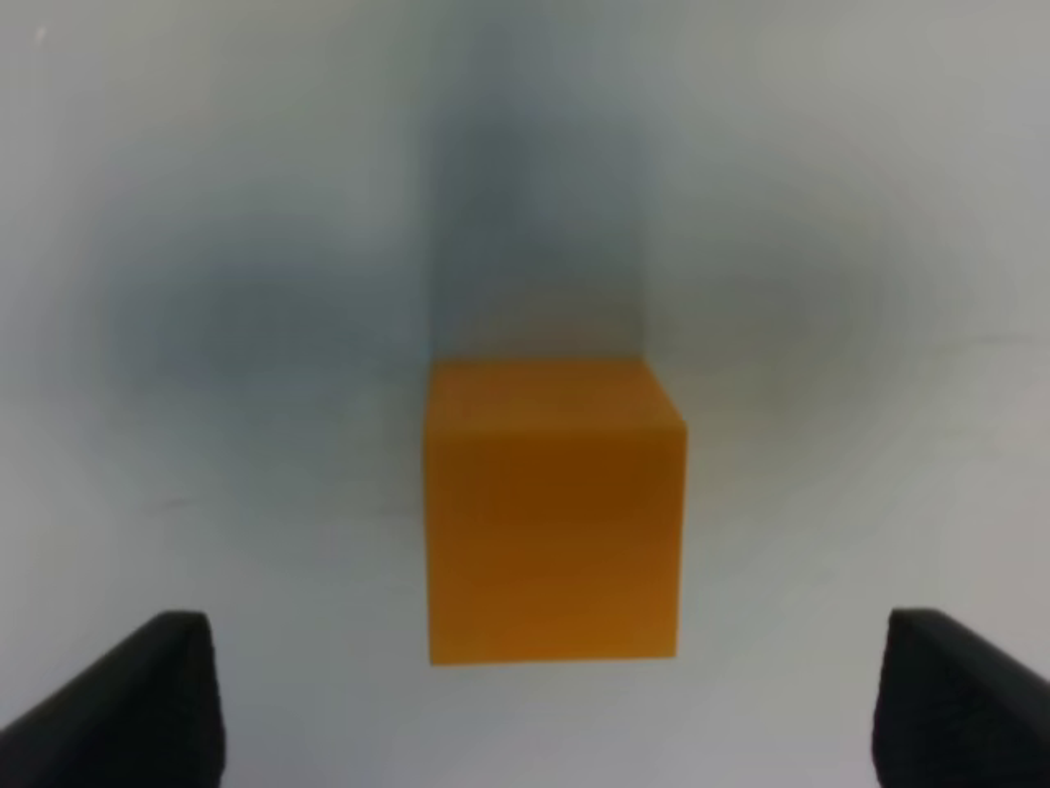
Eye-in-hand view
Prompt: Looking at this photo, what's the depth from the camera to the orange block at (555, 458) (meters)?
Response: 0.153 m

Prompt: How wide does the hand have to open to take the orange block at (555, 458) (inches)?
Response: 1.6 in

